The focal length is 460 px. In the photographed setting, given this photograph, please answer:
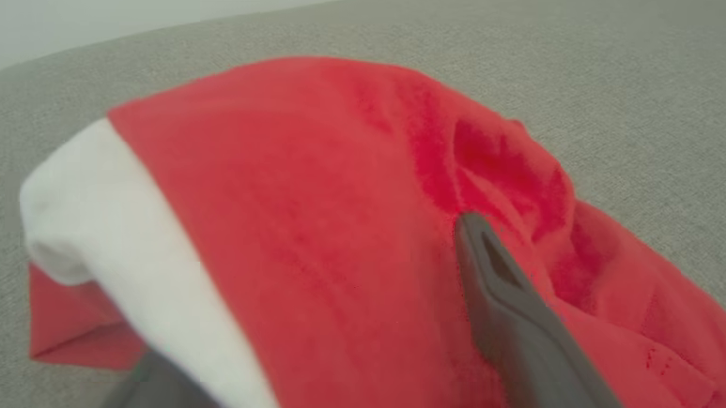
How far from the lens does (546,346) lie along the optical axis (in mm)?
71

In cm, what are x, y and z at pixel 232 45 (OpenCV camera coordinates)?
(-7.9, -9.7, 28.9)

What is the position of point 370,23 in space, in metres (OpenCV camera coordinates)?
(0.006, -0.121, 0.312)

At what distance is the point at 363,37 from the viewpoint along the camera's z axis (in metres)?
0.295

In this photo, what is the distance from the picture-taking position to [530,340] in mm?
72

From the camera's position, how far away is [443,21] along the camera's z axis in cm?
31.2

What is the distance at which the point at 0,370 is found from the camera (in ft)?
0.500

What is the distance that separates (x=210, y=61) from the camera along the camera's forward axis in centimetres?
27.6

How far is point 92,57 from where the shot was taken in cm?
28.3

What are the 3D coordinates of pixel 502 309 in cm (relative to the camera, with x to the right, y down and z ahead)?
(2.4, 1.8, 7.8)

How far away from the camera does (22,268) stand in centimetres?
17.7

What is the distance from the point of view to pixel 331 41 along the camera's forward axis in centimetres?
29.2
